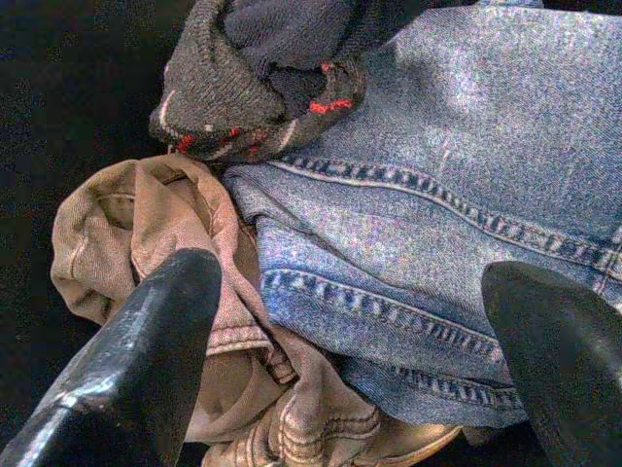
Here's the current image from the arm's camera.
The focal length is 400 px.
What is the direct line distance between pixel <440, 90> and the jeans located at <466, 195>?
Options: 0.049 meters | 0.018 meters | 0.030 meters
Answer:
0.049 meters
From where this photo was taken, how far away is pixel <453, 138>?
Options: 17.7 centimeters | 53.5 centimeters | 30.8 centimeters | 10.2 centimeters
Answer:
17.7 centimeters
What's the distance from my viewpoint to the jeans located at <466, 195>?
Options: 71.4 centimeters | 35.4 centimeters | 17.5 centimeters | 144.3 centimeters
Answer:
17.5 centimeters
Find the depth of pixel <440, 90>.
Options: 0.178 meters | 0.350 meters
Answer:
0.178 meters
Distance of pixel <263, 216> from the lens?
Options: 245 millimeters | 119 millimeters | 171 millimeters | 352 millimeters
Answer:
171 millimeters
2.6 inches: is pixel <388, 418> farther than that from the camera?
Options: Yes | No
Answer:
Yes
